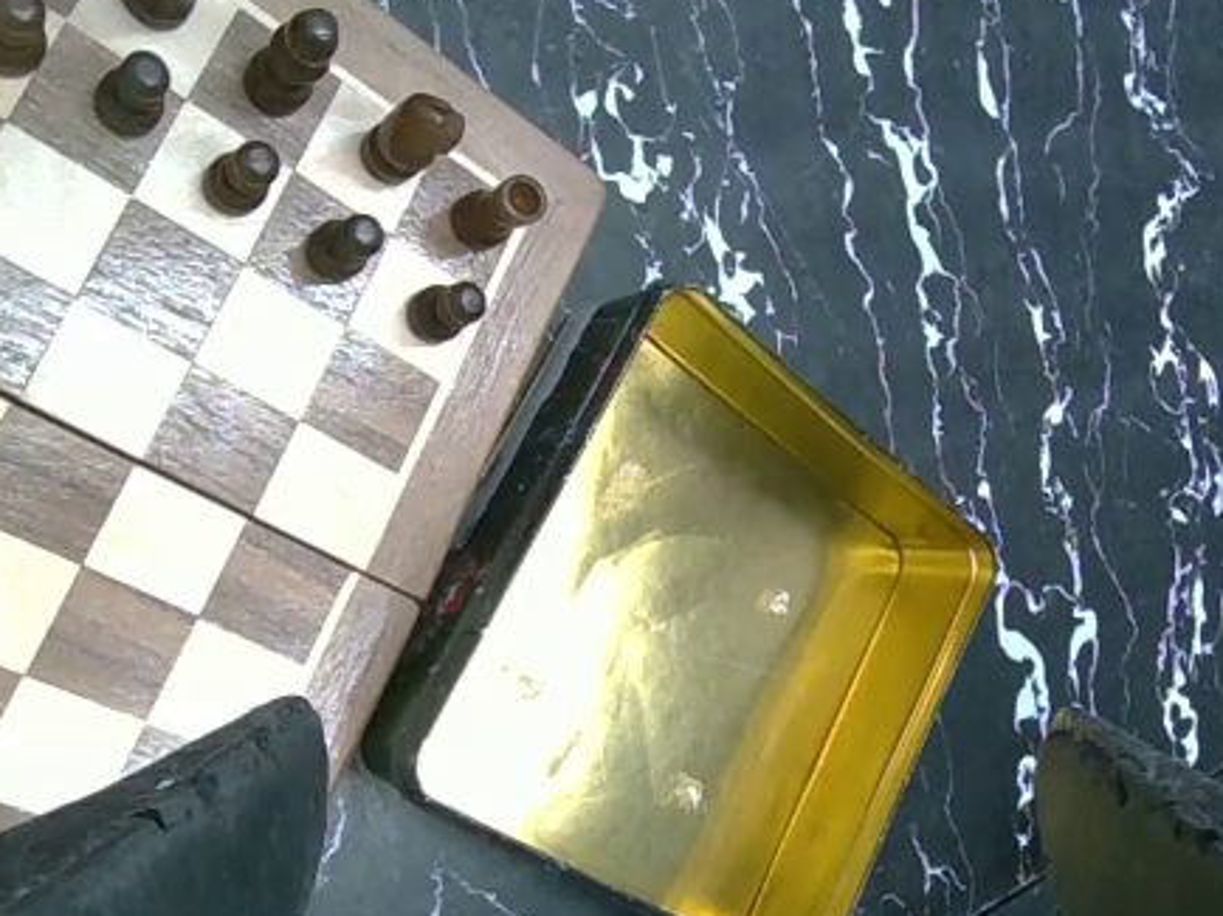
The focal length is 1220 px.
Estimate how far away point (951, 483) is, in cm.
50.4
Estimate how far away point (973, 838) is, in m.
0.520
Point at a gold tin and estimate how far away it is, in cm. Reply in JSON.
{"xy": [705, 607], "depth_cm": 43.5}
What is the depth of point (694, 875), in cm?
43.5
